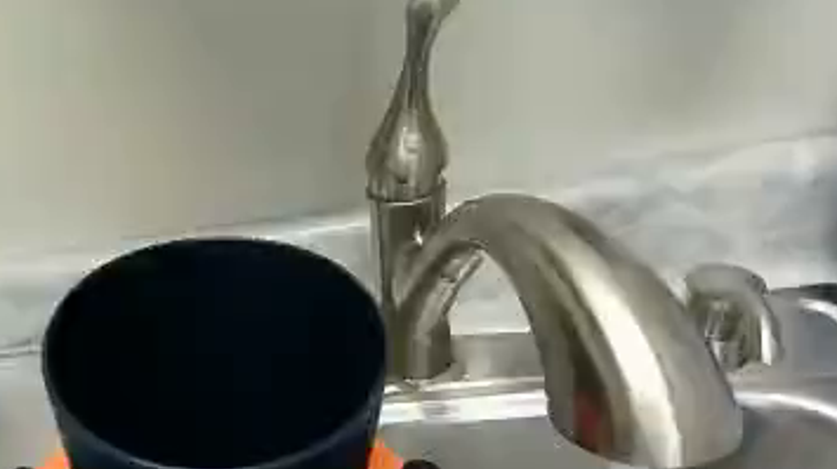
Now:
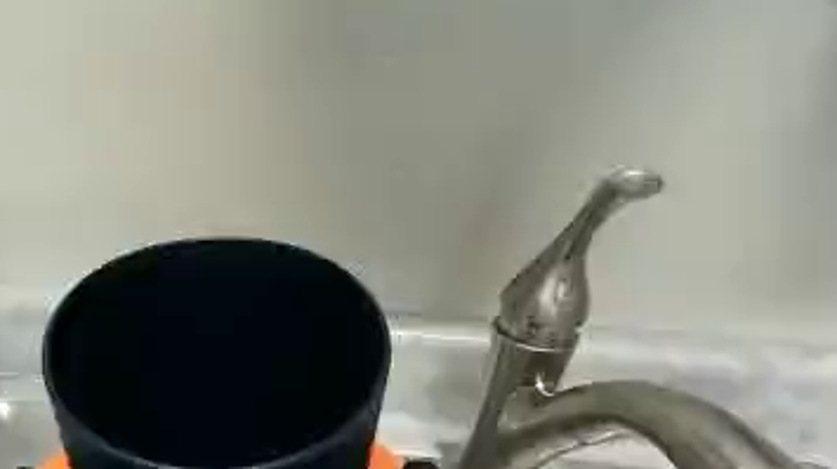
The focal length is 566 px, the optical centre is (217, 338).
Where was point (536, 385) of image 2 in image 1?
[415, 240]
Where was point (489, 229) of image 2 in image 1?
[360, 108]
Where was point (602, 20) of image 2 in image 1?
out of view
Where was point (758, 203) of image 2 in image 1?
[607, 19]
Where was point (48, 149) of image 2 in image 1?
out of view
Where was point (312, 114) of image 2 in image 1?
[159, 28]
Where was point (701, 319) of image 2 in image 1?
[586, 151]
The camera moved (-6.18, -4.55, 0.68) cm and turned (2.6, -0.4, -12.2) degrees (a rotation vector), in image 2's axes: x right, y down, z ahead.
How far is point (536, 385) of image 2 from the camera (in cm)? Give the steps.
Same point in image 1: (415, 240)
Lens distortion: small
With the camera's turn undone = (415, 240) rotated by (-2.6, 0.4, 12.2) degrees = (432, 310)
Shift in x = 432 − 536 = -104 px
Pixels from centre = 432 − 217 = 215 px
Depth = (focal length × move right − pixels from centre × move ahead) ÷ shift = (566 × (-6.18) − 215 × 0.68) ÷ (-104) = (-3497.88 − 146.2) ÷ (-104) = -3644.08 ÷ (-104) = 35.0 cm
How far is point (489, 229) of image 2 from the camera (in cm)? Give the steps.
Same point in image 1: (360, 108)
Lens distortion: small
With the camera's turn undone = (360, 108) rotated by (-2.6, 0.4, 12.2) degrees = (404, 172)
Shift in x = 404 − 489 = -85 px
Pixels from centre = 404 − 217 = 187 px
Depth = (focal length × move right − pixels from centre × move ahead) ÷ shift = (566 × (-6.18) − 187 × 0.68) ÷ (-85) = (-3497.88 − 127.16) ÷ (-85) = -3625.04 ÷ (-85) = 42.6 cm
